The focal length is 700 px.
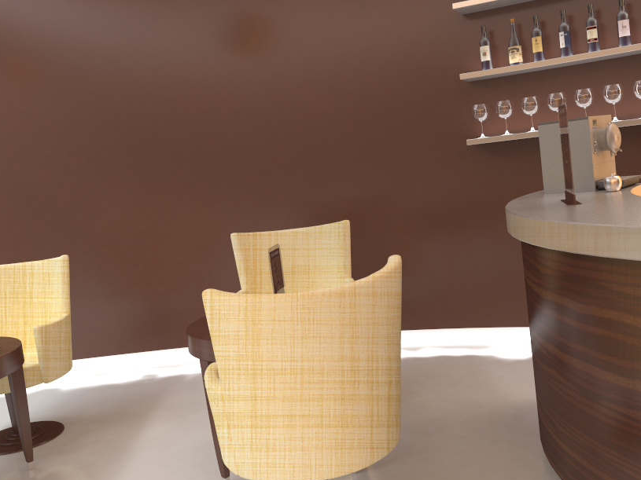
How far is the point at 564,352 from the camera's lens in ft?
8.00

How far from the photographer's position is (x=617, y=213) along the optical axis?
225 centimetres

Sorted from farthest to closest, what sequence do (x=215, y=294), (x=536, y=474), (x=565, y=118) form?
(x=536, y=474) → (x=565, y=118) → (x=215, y=294)

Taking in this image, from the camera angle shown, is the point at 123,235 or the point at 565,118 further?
the point at 123,235

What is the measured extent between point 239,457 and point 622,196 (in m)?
1.79

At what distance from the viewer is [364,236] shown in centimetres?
504

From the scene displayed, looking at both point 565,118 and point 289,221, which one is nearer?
point 565,118

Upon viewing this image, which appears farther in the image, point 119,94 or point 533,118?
point 119,94

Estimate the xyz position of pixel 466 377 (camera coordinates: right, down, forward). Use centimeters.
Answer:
(87, 82, 418)

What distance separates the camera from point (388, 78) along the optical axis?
4.83m

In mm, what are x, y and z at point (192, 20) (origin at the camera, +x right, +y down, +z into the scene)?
(-935, -1607, 5064)

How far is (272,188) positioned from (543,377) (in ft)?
9.40

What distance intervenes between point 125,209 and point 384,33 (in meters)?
2.31

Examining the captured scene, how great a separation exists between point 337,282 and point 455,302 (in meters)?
1.08

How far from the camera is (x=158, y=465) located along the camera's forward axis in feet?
11.4

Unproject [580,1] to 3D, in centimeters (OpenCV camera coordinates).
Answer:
(161, -148, 425)

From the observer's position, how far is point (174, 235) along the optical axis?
17.3ft

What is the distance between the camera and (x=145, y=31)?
5107mm

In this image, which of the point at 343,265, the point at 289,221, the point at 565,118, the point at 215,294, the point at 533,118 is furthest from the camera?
the point at 289,221

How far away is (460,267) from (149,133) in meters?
2.48

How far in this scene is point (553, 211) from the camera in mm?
2527

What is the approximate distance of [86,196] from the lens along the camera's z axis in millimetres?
5279

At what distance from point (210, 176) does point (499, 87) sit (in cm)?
216
